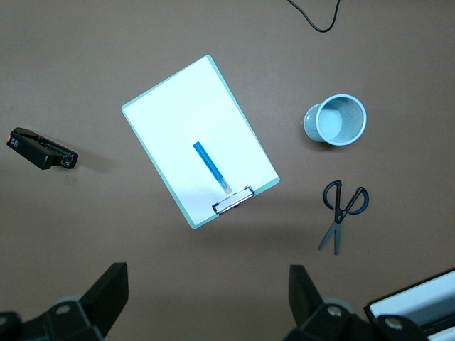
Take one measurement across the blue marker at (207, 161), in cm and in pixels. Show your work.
Real span ~ 12.9 cm
Edge pixels: (195, 143), (229, 193)
Span in pixels = sqrt((229 - 195)**2 + (193 - 143)**2) = 60 px
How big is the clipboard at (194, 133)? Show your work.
Real span ~ 30.7 cm
Edge pixels: (164, 80), (236, 206)
Span in pixels = sqrt((236 - 164)**2 + (206 - 80)**2) = 145 px
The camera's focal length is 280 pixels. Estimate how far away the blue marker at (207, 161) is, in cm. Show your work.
Depth = focal length * real span / span in pixels = 280 * 12.9 / 60 = 60.2 cm
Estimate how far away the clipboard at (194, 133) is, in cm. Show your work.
Depth = focal length * real span / span in pixels = 280 * 30.7 / 145 = 59.3 cm
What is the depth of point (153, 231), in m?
0.615
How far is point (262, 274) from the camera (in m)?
0.615
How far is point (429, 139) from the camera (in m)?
0.575
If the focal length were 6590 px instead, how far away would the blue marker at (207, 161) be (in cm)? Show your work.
Depth = focal length * real span / span in pixels = 6590 * 12.9 / 60 = 1416.8 cm
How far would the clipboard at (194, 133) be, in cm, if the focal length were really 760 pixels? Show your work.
Depth = focal length * real span / span in pixels = 760 * 30.7 / 145 = 160.9 cm
